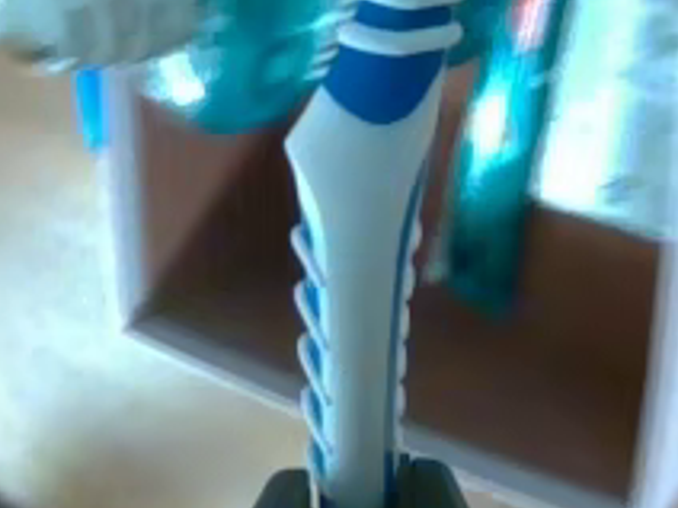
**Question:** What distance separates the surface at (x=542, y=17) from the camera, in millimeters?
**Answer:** I'd estimate 312 mm.

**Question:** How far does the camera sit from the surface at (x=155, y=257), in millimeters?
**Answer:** 374 mm from the camera.

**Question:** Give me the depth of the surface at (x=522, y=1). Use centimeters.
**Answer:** It's 31.5 cm away.

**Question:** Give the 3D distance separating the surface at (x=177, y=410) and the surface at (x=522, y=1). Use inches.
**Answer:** My estimate is 11.2 in.

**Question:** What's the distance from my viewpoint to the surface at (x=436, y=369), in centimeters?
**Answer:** Somewhere near 34.8 cm.

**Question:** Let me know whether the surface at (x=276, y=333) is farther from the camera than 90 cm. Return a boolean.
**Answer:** false

